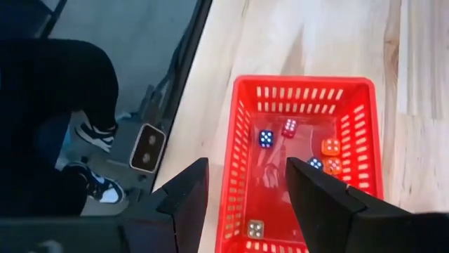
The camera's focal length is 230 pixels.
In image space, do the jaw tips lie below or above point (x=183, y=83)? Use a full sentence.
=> In the image, the jaw tips are below point (x=183, y=83).
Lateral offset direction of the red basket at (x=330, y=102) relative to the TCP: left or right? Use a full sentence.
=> To bring the tool in line with the red basket at (x=330, y=102), nudge it right.
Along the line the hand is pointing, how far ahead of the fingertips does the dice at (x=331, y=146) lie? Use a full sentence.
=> Along where the gripper points, the separation between its tips and the dice at (x=331, y=146) is 96 millimeters.
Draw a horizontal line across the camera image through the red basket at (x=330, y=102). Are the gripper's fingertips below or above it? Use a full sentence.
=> The gripper's fingertips appear below the red basket at (x=330, y=102) in the camera image.
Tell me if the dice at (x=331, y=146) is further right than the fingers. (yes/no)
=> Yes
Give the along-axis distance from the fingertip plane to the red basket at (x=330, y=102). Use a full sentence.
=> Looking down the gripper's axis, the fingertips are behind the red basket at (x=330, y=102) by 112 millimeters.
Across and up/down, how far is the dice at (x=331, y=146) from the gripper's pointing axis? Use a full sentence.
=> It's 84 millimeters to the right and 36 millimeters down in the gripper's frame.
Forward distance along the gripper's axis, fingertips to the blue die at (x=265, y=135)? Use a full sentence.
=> Ignoring sideways offset, the blue die at (x=265, y=135) is ahead of the fingertips along the gripper's pointing direction by 112 millimeters.
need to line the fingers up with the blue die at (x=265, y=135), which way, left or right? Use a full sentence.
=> Compared with the jaws, the blue die at (x=265, y=135) is off to the right.
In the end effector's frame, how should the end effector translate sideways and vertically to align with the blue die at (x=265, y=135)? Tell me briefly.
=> It's 25 millimeters to the right and 32 millimeters down.
